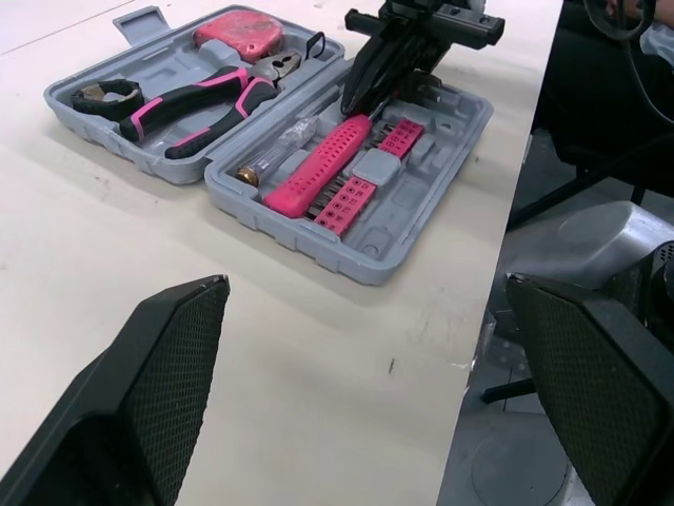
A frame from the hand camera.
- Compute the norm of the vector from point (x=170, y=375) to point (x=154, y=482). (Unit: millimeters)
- 16 millimeters
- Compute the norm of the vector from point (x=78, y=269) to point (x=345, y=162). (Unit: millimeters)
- 157 millimeters
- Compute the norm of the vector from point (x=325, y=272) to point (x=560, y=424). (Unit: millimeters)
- 146 millimeters
